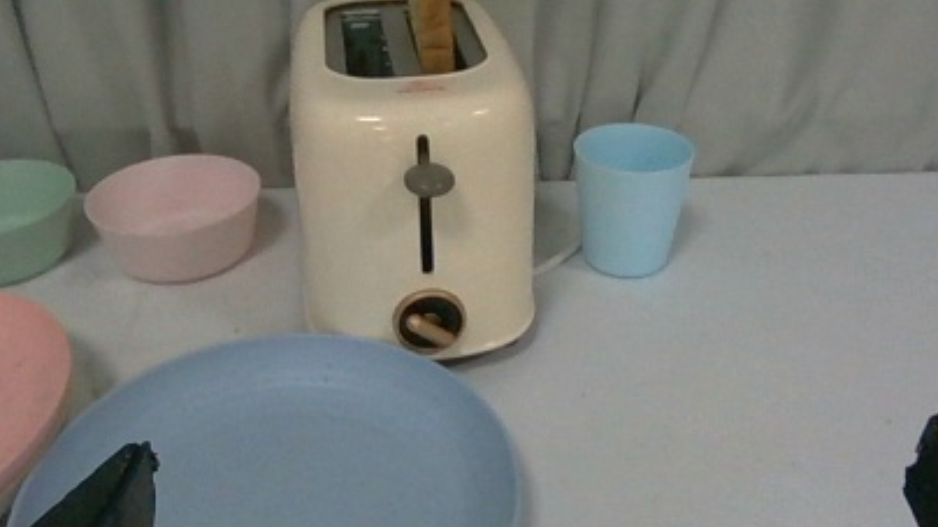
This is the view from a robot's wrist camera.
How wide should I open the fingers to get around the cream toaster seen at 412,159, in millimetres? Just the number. 127
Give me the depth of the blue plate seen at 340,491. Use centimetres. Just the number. 44.9
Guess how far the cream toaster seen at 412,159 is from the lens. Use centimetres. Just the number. 46.2
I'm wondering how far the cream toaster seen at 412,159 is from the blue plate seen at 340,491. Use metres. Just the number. 0.167
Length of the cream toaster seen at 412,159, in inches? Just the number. 7.1
